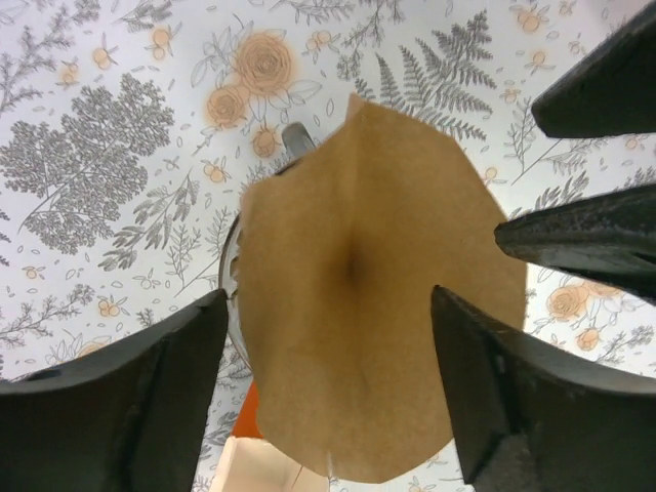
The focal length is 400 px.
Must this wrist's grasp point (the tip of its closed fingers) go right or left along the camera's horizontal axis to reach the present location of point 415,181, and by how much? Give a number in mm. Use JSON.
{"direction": "right", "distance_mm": 30}

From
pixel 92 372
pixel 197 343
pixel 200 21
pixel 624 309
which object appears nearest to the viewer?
pixel 92 372

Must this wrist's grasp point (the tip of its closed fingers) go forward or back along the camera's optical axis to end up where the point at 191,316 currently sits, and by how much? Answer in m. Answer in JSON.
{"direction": "back", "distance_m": 0.035}

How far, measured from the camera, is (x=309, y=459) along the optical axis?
13.8 cm

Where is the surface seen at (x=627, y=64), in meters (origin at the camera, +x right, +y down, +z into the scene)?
(0.059, -0.037, 0.080)

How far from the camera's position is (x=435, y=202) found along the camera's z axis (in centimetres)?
13.9

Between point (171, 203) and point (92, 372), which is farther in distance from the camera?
point (171, 203)

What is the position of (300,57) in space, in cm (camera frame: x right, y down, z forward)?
(-2.4, -13.9, 29.3)

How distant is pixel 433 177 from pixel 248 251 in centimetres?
6.6

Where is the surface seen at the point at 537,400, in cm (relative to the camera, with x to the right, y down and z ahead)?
(3.7, 2.8, 7.3)

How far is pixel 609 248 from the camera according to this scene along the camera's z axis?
0.069 metres

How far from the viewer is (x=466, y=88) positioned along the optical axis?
0.296 m

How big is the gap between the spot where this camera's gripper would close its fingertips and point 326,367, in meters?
0.029

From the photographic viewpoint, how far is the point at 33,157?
308 mm

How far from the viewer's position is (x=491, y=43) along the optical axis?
0.290 m

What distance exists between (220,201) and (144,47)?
0.124 meters

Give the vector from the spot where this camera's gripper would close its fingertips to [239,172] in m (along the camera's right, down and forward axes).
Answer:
(-0.071, -0.077, 0.159)

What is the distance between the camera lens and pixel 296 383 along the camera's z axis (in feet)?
0.480

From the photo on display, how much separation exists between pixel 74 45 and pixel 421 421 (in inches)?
13.46

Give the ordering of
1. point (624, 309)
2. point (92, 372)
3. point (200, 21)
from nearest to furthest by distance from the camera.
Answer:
point (92, 372) → point (200, 21) → point (624, 309)

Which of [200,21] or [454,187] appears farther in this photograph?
[200,21]

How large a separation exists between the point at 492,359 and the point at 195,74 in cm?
29.1

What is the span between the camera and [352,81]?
11.64 inches

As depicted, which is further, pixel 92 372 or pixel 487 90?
pixel 487 90

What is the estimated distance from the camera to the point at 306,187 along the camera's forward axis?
0.124m

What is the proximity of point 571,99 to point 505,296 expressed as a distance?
0.062 meters

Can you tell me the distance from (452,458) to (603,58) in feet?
1.156
